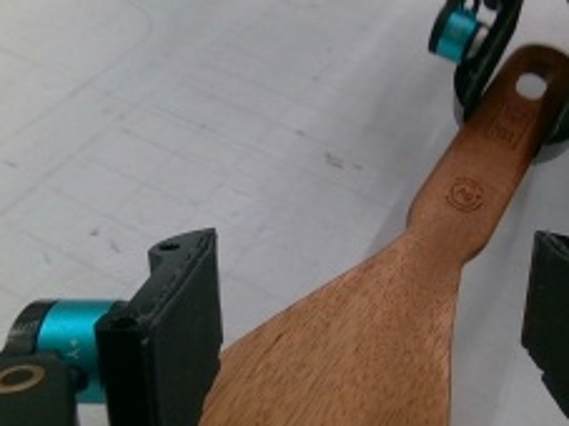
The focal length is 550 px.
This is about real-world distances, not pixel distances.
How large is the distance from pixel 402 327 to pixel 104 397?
79mm

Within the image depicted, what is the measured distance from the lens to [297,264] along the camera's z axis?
188mm

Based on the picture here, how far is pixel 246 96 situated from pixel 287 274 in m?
0.099

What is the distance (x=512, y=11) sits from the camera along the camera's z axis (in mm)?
173

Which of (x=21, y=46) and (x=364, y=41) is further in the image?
(x=364, y=41)

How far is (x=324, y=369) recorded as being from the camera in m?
0.123

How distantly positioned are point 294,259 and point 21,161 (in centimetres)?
10.8

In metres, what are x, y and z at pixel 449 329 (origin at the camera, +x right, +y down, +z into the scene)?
(0.042, 0.029, 0.133)

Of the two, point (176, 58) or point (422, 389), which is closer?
point (422, 389)

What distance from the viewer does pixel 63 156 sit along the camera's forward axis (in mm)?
213

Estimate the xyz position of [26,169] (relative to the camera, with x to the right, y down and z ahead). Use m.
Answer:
(-0.094, -0.016, 0.206)

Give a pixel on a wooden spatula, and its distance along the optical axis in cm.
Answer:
[379,382], 12.1 cm

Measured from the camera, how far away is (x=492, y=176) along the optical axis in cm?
16.6

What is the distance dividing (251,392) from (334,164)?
124mm

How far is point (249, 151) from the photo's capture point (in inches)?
8.82

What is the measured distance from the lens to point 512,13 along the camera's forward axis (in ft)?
0.571

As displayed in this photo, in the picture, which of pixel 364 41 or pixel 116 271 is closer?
pixel 116 271

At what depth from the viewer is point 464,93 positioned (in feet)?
0.582
